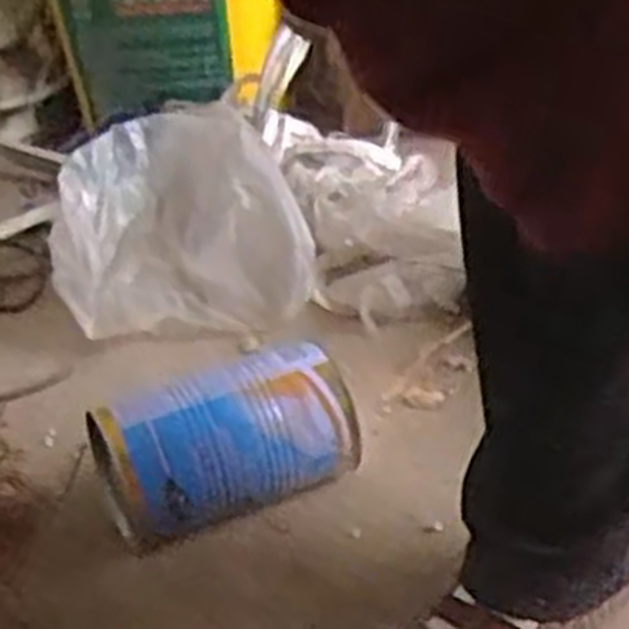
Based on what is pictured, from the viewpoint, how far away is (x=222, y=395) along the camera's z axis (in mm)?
803

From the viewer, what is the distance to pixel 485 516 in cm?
64.5

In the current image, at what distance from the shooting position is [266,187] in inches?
44.31

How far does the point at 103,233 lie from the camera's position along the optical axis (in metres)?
1.168

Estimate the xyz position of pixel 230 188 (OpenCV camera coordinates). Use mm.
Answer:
(-80, -119, 1122)

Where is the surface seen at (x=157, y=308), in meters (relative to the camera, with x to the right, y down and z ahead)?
(-0.150, -0.005, 1.115)

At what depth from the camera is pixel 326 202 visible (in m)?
1.238

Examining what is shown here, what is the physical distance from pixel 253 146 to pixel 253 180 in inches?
2.50

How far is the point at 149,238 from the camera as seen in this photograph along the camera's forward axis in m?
1.184

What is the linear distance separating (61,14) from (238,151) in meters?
0.509

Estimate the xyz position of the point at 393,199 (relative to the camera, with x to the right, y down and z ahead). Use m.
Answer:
(0.080, -0.115, 1.186)

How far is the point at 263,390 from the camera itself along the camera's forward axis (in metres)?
0.807

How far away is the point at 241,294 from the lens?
3.646ft

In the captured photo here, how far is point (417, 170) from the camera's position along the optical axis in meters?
1.217
